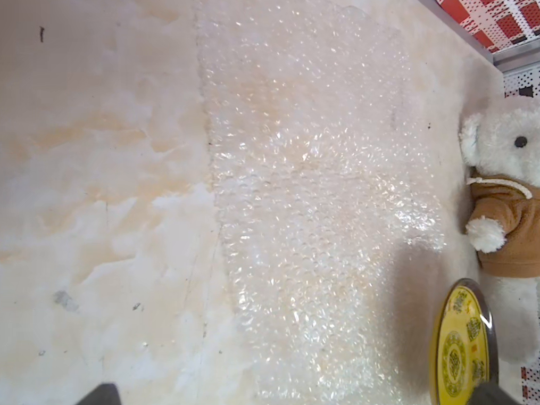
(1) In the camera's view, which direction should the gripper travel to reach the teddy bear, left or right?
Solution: Right.
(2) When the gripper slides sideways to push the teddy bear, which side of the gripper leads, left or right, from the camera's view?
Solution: Right.
